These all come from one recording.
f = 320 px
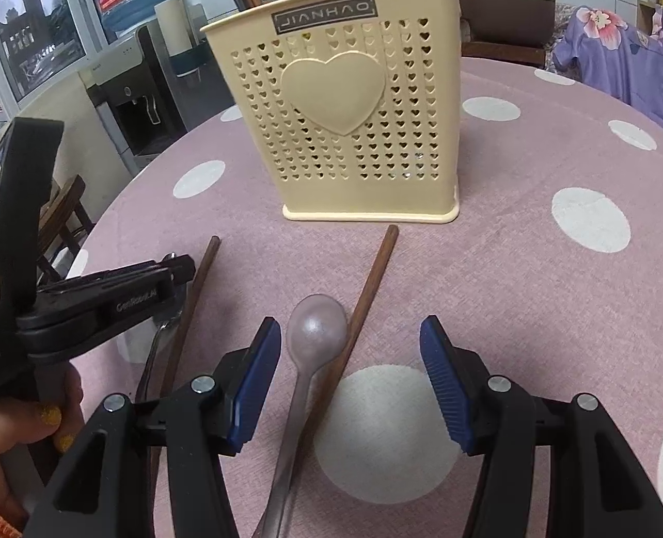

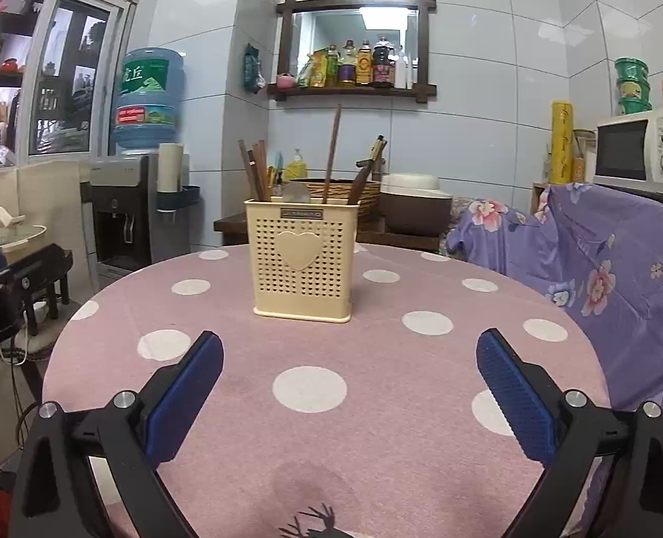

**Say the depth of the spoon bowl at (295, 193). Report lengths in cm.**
39.4 cm

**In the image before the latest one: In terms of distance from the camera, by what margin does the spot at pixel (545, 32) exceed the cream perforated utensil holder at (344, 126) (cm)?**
25.8 cm

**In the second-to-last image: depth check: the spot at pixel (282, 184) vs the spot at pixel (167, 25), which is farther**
the spot at pixel (167, 25)

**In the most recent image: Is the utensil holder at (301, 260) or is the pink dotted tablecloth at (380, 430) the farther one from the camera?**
the utensil holder

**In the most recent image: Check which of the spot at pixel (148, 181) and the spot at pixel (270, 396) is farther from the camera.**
the spot at pixel (148, 181)

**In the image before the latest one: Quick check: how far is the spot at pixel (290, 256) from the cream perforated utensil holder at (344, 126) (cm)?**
9.6 cm

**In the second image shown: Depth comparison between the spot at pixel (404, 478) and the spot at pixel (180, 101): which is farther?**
the spot at pixel (180, 101)

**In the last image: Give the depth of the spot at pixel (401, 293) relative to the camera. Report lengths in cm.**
51.9 cm

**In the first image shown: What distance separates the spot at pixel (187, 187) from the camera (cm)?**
32.6 cm

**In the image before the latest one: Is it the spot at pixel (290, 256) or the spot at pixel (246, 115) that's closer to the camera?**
the spot at pixel (246, 115)

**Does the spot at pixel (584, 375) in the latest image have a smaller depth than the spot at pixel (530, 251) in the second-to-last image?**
no

